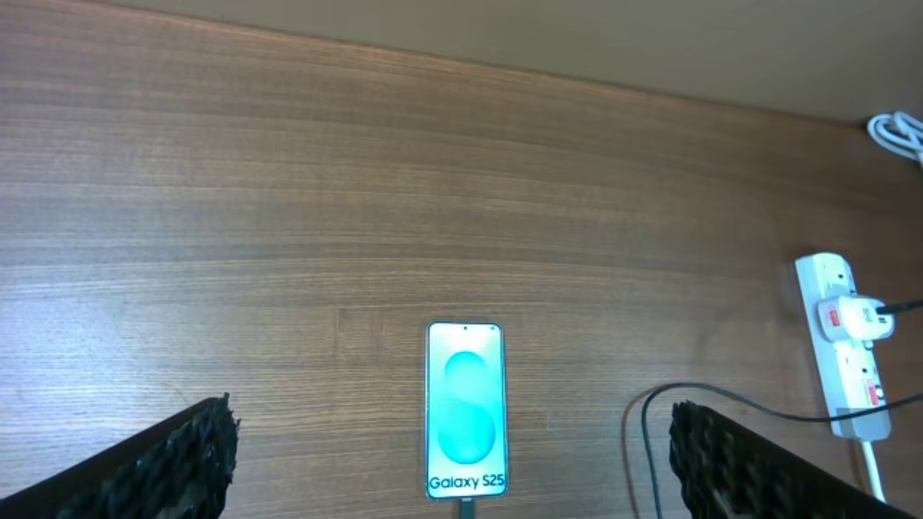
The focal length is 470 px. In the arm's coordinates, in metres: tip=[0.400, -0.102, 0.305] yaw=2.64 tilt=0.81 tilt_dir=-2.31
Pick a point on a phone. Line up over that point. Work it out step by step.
Phone: pixel (466, 365)
Spot straight below the gripper: (366, 420)
Gap right in the image ≈ 0.085 m
Gap up in the image ≈ 0.048 m
Image right, in the arm's axes = (cos(yaw), sin(yaw)) = (cos(2.64), sin(2.64)) = (-0.877, 0.481)
Image up, in the arm's axes = (-sin(yaw), cos(yaw)) = (-0.481, -0.877)
Move = gap right × image right + gap up × image up = 0.085 × (-0.877, 0.481) + 0.048 × (-0.481, -0.877) = (-0.098, -0.001) m
Goal = tip + move = (0.400, -0.102) + (-0.098, -0.001) = (0.302, -0.103) m
Distance to move = √((-0.098)² + (-0.001)²) = 0.098 m
Lined up to begin with (within 0.02 m)? 0.098 ≥ 0.02, so no
